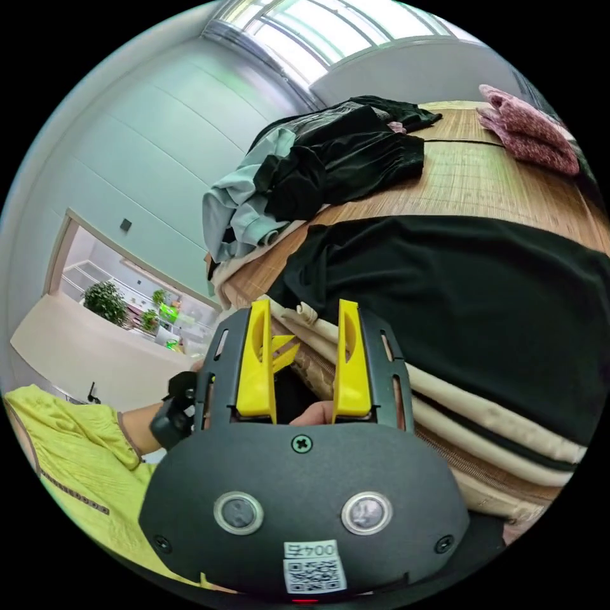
the depth at the surface at [321, 169] (centimeters)? Answer: 48.8 cm.
How far do you reckon the surface at [454, 351] is from the surface at [345, 457] (centimeters)? Answer: 21.9 cm.
Estimate the real-world distance between the surface at [321, 169] and the surface at [192, 198]. Measure in centimeters. Answer: 194.3 cm.
Of the surface at [176, 183] and the surface at [345, 457], is the latter farther from the camera? Answer: No.
What is the depth separation between the surface at [454, 351] and the surface at [435, 321], the farther of the two (centimeters)? Answer: 3.2 cm.
what depth is the surface at [268, 285] at
Measure in centimeters. Answer: 52.4 cm.
